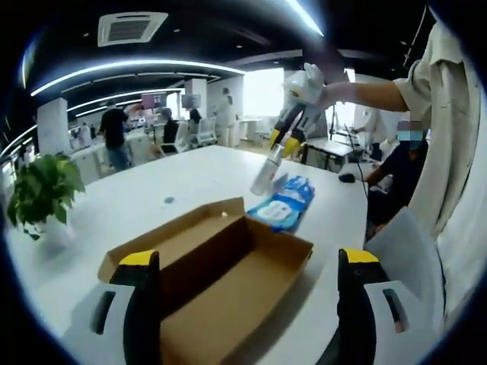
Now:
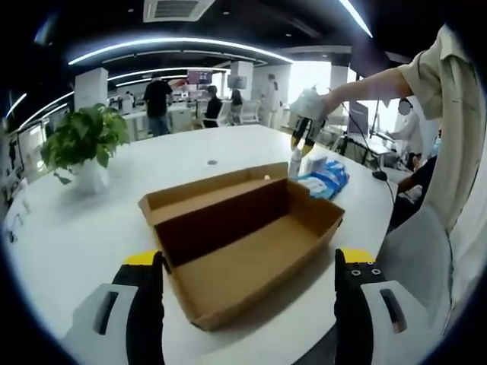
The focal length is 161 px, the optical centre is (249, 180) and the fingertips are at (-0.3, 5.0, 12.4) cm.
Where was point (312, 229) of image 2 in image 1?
[286, 263]
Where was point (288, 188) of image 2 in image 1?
[248, 226]
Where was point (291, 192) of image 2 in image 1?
[252, 229]
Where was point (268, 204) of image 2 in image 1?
[231, 246]
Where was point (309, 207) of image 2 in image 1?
[275, 242]
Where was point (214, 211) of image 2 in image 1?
[173, 269]
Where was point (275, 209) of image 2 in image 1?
[241, 247]
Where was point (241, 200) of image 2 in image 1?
[201, 249]
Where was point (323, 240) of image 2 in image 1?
[299, 273]
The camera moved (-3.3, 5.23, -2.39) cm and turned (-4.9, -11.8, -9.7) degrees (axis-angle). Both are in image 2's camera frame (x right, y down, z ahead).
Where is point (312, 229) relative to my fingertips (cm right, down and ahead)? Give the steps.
In image 1: (286, 263)
Lens distortion: too large to triangulate
Estimated depth ~ 32.3 cm
Right of the camera ~ 13.8 cm
Down from the camera ~ 10.6 cm
From the fingertips = (right, down, depth) - fingertips = (13.8, 10.6, 32.3) - (-0.3, 5.0, 12.4) = (14.1, 5.6, 19.9) cm
If I closed now, would that point be between the fingertips? no
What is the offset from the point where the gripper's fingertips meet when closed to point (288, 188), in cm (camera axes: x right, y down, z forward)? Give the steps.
In image 1: (248, 226)
Lens distortion: small
With the camera's turn undone = (248, 226) rotated by (4.9, 11.8, 9.7) degrees = (274, 214)
Disparity in y = 214 - 188 = 26 px
Pixels from centre = 214 - 180 = 34 px
Depth = (focal length * move down - pixels from centre * move ahead) / disparity = (161 * 5.23 - 34 * (-2.39)) / 26 = (842.03 - (-81.26)) / 26 = 923.29 / 26 = 35.5 cm
Right of the camera ~ 8.7 cm
Down from the camera ~ 1.6 cm
From the fingertips = (right, down, depth) - fingertips = (8.7, 1.6, 35.5) - (-0.3, 5.0, 12.4) = (9.0, -3.4, 23.1) cm
If I closed now, would that point be between the fingertips? no
